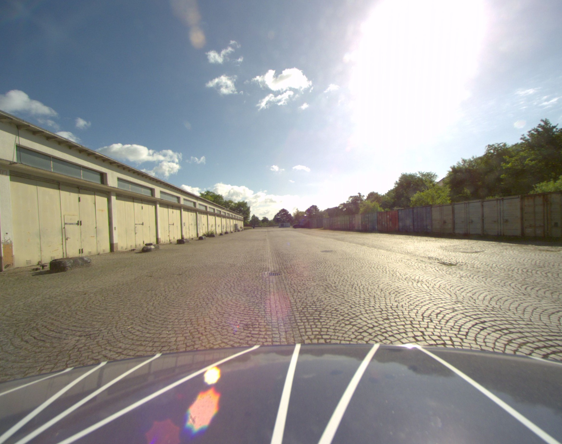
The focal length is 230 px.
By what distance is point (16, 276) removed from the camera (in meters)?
8.81

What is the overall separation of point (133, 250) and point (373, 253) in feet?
53.0

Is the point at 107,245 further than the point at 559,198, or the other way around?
the point at 107,245

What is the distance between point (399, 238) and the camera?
18.0 m

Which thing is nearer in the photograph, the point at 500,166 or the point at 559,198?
the point at 559,198

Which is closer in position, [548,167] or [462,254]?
[462,254]

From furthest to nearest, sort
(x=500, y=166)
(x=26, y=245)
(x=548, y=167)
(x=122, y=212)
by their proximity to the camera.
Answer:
(x=500, y=166)
(x=548, y=167)
(x=122, y=212)
(x=26, y=245)

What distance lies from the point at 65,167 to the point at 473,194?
182 feet

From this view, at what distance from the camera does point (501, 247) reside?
419 inches

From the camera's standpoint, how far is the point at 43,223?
10.8 meters

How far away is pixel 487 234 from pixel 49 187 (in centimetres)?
2450

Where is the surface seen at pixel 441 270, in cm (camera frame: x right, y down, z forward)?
(535, 160, 727)

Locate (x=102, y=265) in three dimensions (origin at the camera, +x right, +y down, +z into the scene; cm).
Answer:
(-789, 198, 1104)

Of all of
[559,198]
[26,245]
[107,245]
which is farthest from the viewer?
[107,245]

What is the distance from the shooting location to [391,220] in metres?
26.2

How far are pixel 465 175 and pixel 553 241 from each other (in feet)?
111

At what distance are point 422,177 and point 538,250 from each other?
48.4m

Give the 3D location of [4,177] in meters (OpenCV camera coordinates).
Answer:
(-9.87, -1.59, 9.25)

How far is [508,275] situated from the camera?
6163 millimetres

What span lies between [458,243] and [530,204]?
4.33m

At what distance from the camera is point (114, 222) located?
15.3m

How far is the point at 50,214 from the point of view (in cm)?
1116

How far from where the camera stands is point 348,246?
1525 centimetres
